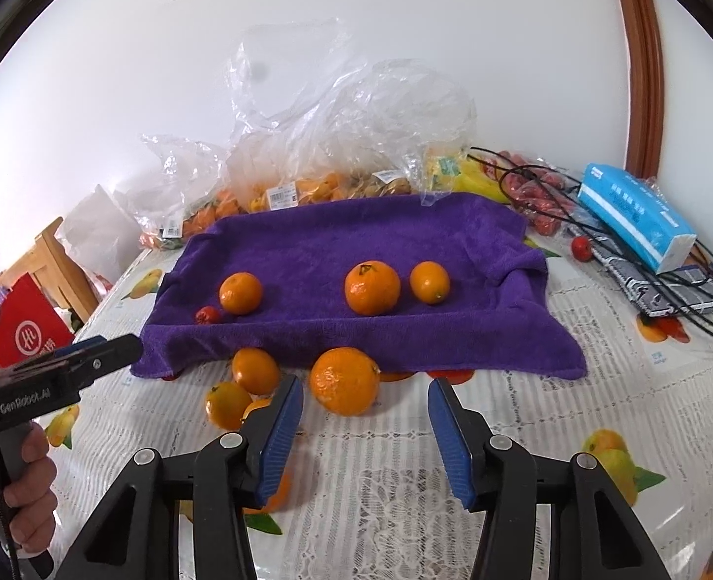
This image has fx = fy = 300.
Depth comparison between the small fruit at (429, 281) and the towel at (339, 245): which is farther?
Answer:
towel
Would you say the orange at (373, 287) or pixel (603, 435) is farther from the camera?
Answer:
orange at (373, 287)
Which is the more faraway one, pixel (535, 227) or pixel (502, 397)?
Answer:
pixel (535, 227)
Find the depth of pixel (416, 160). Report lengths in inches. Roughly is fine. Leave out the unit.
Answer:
12
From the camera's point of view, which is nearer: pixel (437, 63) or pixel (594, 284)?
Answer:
pixel (594, 284)
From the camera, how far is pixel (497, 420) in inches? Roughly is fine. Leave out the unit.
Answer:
6
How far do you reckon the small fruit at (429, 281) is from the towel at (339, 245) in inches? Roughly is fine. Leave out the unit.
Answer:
5
